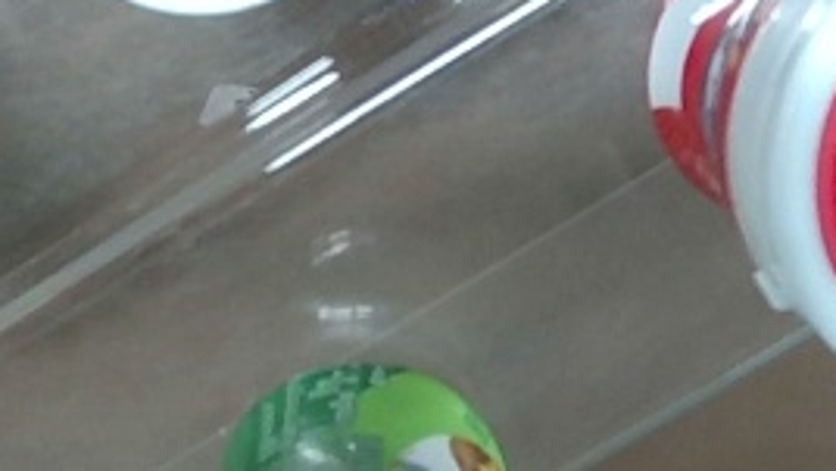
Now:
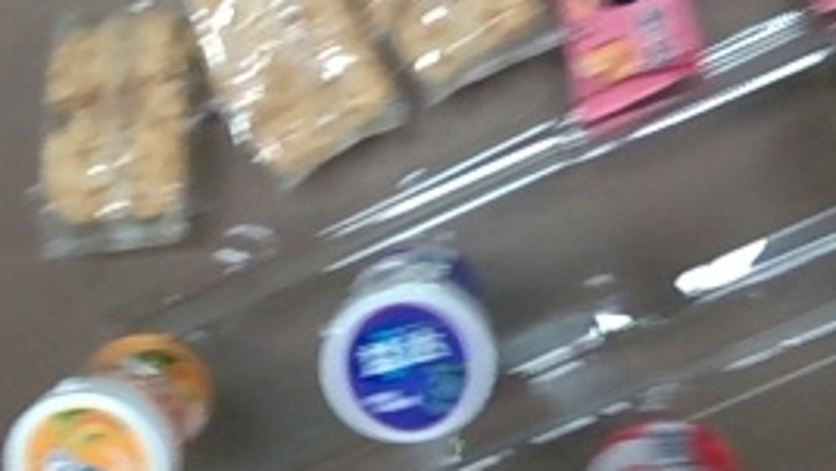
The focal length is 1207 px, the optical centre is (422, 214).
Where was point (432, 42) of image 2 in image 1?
out of view
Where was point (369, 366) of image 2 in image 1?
out of view
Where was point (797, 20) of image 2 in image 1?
out of view
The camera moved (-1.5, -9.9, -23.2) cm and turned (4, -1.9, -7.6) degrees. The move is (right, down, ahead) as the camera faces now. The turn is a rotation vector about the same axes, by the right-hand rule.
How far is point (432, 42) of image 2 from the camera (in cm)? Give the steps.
In image 1: out of view, so can't triangulate
Depth ≈ 51.0 cm
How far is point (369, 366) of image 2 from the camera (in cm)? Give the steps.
In image 1: out of view, so can't triangulate
Depth ≈ 40.8 cm
